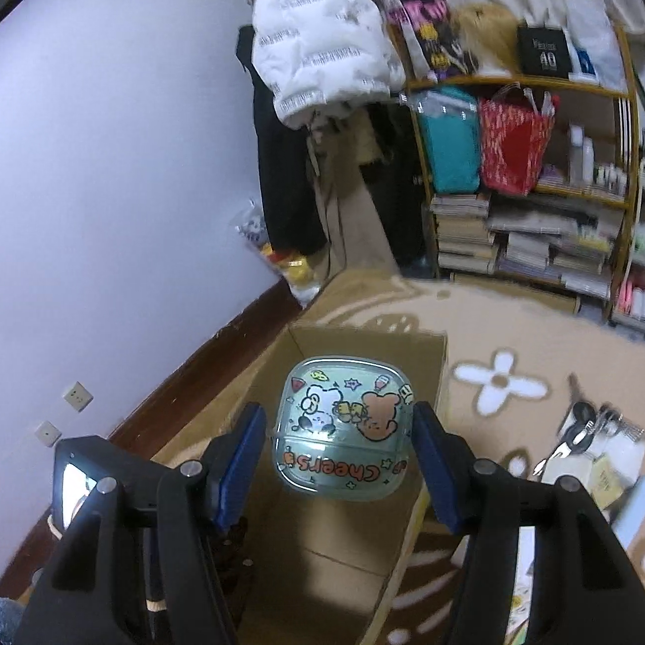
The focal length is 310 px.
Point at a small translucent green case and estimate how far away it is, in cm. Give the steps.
Position in the image: (345, 413)
Opposite edges: (277, 414), (409, 439)
Apparent size = √((409 - 277)² + (439 - 414)²) = 134 px
Physical size ≈ 5.0 cm
Depth = focal length × physical size / apparent size = 310 × 5.0 / 134 = 11.6 cm
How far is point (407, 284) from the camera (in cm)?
49.7
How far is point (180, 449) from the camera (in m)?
0.348
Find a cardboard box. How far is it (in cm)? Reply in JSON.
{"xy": [326, 556], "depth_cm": 20.7}
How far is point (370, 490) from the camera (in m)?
0.098
